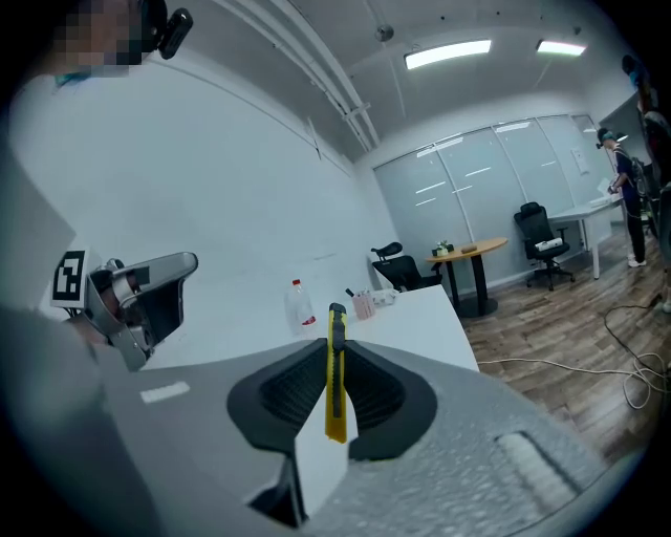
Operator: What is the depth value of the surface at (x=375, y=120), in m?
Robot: Approximately 2.059 metres.
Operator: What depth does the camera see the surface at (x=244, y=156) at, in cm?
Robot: Approximately 60.1 centimetres.
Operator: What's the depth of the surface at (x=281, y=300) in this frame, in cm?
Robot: Approximately 61.7 centimetres.
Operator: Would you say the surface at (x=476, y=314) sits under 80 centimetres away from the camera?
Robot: No.
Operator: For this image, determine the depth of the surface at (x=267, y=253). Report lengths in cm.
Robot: Approximately 62.1 centimetres.
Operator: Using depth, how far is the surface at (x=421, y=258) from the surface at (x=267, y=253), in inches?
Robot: Approximately 86.4 inches.
